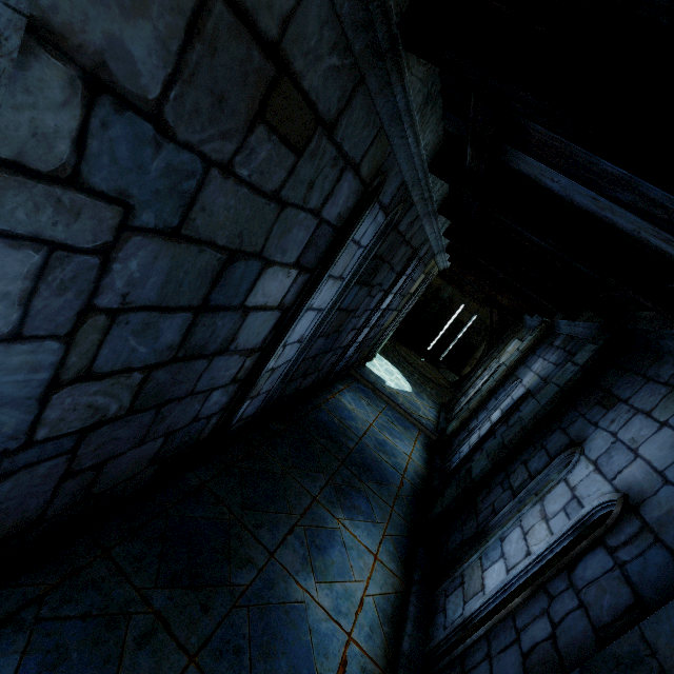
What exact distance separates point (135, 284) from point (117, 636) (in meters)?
2.48

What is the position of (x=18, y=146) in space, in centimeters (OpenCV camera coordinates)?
(-96, -57, 102)

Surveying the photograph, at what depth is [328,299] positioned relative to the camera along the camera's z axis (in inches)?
165

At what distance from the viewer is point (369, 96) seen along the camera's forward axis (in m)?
2.22

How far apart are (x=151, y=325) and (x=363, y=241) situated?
103 inches

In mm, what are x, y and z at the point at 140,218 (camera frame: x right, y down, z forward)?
(-860, -519, 1476)

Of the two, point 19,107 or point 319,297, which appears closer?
point 19,107

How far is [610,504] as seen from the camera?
270cm

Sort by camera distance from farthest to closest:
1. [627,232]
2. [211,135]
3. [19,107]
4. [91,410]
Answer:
1. [627,232]
2. [91,410]
3. [211,135]
4. [19,107]

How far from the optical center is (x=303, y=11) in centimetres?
148

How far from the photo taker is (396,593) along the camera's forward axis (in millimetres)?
4047

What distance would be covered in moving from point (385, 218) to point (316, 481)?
146 inches

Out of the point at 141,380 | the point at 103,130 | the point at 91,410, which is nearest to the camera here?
the point at 103,130

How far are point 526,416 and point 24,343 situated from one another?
18.0ft

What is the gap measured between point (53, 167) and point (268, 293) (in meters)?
1.78

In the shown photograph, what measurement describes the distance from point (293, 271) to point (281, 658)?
128 inches

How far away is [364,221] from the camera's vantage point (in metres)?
3.53

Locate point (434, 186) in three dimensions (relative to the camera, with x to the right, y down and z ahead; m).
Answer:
(1.21, -1.86, 4.19)

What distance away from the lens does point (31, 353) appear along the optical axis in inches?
58.1

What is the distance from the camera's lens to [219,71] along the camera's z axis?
1349 mm

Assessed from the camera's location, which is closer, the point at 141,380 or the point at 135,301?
the point at 135,301

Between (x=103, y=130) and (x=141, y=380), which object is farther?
(x=141, y=380)

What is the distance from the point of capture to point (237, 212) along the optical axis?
1940 mm
